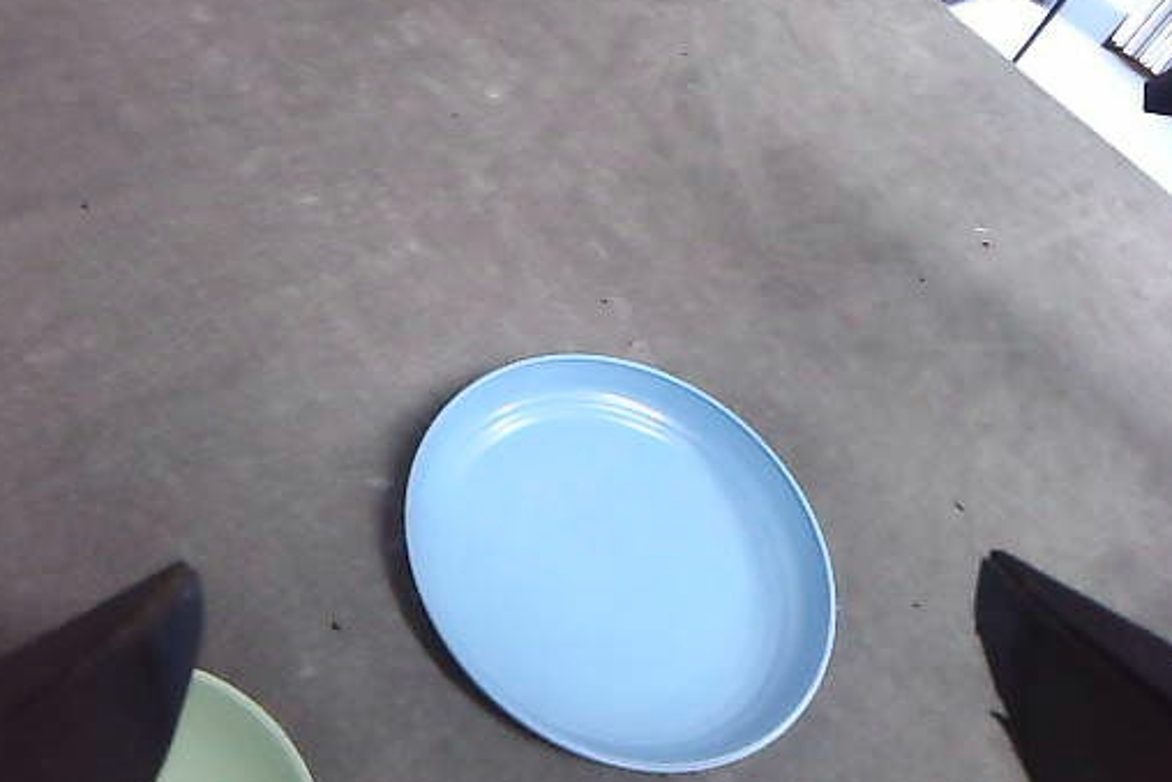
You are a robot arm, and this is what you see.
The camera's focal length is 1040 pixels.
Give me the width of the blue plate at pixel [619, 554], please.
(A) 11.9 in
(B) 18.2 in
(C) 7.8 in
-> C
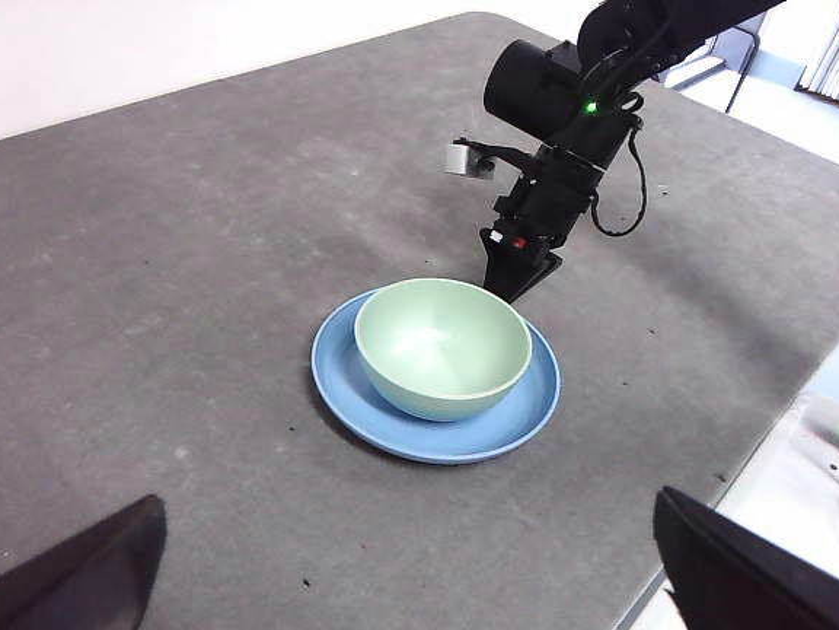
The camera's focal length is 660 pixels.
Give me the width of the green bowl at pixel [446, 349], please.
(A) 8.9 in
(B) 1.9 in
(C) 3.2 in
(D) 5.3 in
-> D
